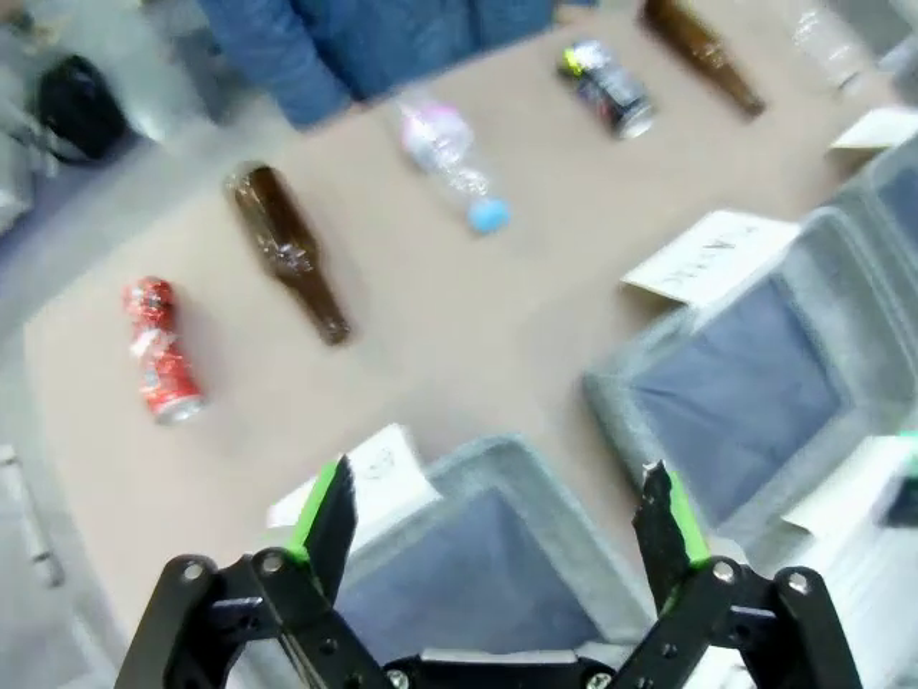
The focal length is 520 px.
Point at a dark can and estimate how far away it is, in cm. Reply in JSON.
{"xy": [604, 82], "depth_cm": 45.9}
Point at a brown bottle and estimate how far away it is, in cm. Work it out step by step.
Position in the image: (276, 226)
Edge pixels: (267, 269), (316, 244)
Size in the image = √((316 − 267)² + (269 − 244)²) = 55 px
Physical size ≈ 4.8 cm
Distance = focal length × physical size ÷ size in the image = 520 × 4.8 ÷ 55 = 45.4 cm
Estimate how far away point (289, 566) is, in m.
0.096
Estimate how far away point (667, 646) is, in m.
0.073
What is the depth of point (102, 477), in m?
0.423
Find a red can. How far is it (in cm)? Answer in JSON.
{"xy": [169, 391], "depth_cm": 39.8}
